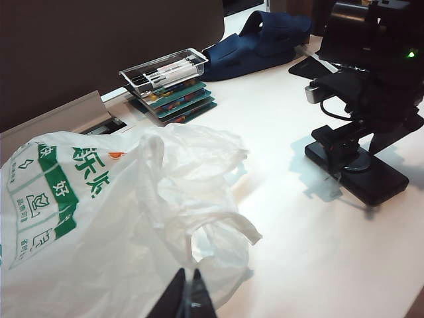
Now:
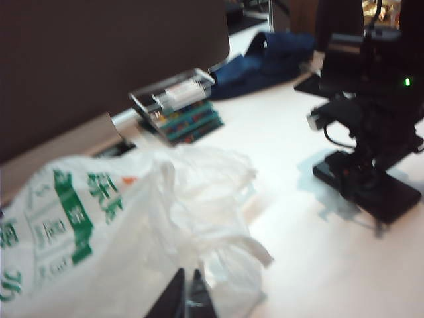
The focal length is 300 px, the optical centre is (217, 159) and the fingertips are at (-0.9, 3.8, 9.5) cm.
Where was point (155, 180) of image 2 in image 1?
[143, 154]
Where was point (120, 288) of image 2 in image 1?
[105, 261]
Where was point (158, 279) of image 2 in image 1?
[144, 253]
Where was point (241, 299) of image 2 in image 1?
[228, 275]
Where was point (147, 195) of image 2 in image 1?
[134, 169]
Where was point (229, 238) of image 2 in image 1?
[218, 215]
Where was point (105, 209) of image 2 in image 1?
[90, 183]
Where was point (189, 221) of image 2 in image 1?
[177, 196]
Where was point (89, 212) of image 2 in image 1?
[73, 186]
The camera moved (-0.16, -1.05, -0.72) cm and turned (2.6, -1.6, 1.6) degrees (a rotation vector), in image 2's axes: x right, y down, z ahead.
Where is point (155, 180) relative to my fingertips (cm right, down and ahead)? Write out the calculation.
Match in image 1: (143, 154)
Lens distortion: small, but the point shifts too little to triangulate reliably
Depth by eye ≈ 28.4 cm
Right of the camera = (x − centre x) × depth ÷ focal length = (155 − 217) × 28.4 ÷ 300 = -5.9 cm
Down from the camera = (y − centre y) × depth ÷ focal length = (180 − 159) × 28.4 ÷ 300 = 2.0 cm
From the fingertips = (right, down, depth) − fingertips = (-5.9, 2.0, 28.4) − (-0.9, 3.8, 9.5) = (-5.0, -1.8, 18.9) cm
If I closed now, would that point be between the fingertips? no
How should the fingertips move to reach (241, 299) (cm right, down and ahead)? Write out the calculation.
Match in image 1: (228, 275)
Lens distortion: small
Without the rotation = (228, 275) rotated by (-2.6, 1.6, -1.6) degrees = (240, 291)
Parallax in y = 291 − 299 = -8 px, too small to triangulate
Depth by eye ≈ 31.5 cm
Right of the camera = (x − centre x) × depth ÷ focal length = (241 − 217) × 31.5 ÷ 300 = 2.5 cm
Down from the camera = (y − centre y) × depth ÷ focal length = (299 − 159) × 31.5 ÷ 300 = 14.7 cm
From the fingertips = (right, down, depth) − fingertips = (2.5, 14.7, 31.5) − (-0.9, 3.8, 9.5) = (3.4, 10.9, 22.0) cm
If I closed now, would that point be between the fingertips? no
